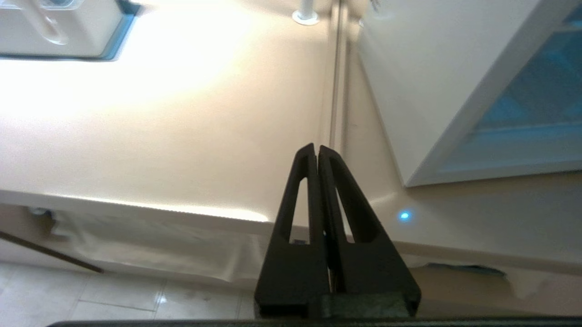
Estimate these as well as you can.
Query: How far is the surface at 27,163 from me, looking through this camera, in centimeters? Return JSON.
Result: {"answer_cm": 47.0}
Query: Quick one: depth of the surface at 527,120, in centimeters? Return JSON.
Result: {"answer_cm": 45.5}
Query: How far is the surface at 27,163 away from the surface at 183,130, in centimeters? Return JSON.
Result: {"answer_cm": 24.4}
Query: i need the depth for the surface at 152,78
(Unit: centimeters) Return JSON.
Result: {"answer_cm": 57.5}
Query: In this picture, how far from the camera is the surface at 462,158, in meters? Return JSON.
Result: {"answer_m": 0.422}
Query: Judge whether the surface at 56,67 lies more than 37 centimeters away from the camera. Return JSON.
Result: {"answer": true}
